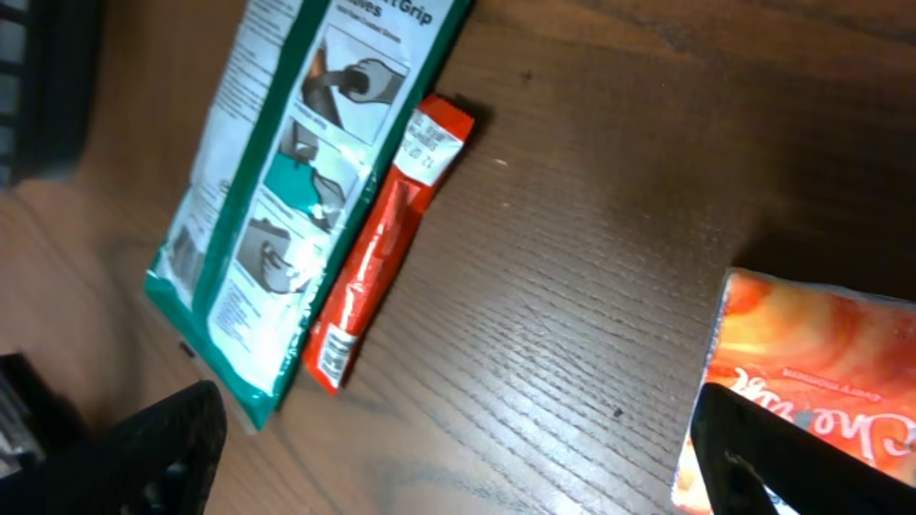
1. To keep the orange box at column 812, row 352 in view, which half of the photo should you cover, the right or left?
left
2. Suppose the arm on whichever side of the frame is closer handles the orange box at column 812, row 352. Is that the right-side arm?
yes
